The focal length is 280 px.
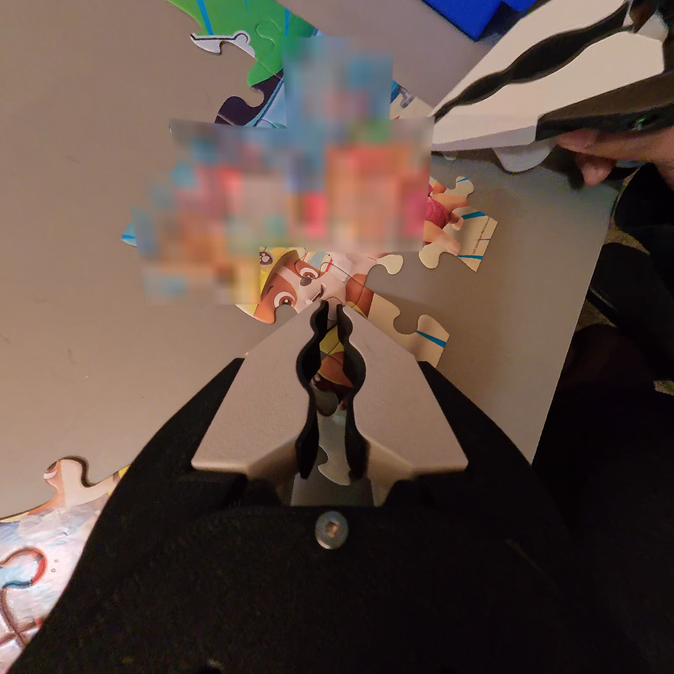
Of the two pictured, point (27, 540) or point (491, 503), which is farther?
point (27, 540)

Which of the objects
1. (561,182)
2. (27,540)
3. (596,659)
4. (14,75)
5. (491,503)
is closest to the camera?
(596,659)

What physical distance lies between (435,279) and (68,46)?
231 millimetres

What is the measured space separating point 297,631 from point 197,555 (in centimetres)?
2.0

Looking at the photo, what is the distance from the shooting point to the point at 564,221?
19.6 centimetres

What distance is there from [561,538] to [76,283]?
0.19 m

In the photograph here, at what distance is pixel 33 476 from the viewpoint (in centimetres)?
11.9

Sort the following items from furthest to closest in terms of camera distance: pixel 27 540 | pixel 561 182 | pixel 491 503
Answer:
1. pixel 561 182
2. pixel 27 540
3. pixel 491 503

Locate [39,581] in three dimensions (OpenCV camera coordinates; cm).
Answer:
(-12.1, 9.9, 11.5)

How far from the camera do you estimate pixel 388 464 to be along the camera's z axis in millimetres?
67

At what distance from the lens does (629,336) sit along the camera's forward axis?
0.28m

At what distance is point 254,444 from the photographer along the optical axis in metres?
0.07

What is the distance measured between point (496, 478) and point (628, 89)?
0.544ft

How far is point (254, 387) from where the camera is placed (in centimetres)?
8.6

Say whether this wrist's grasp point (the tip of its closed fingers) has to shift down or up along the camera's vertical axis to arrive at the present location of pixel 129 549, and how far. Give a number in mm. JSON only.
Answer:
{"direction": "down", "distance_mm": 53}

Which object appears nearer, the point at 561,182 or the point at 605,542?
the point at 605,542

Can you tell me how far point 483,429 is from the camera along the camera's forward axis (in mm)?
73

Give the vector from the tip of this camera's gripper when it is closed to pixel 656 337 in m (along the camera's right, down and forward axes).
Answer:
(0.303, 0.015, 0.116)

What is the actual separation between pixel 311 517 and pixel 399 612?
1.9cm

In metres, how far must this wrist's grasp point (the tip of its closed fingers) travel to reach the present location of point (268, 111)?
0.12

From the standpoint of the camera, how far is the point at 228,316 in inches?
5.68

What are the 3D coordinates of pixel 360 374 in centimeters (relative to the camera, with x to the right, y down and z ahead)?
(0.8, 1.4, 10.2)

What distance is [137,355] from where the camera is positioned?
0.13m

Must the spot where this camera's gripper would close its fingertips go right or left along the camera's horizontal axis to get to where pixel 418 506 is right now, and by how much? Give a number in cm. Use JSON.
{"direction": "right", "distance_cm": 1.7}

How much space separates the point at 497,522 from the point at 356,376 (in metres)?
0.06

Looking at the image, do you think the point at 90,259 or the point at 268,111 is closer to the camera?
the point at 90,259

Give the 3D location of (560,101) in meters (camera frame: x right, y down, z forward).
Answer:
(0.101, -0.106, 0.127)
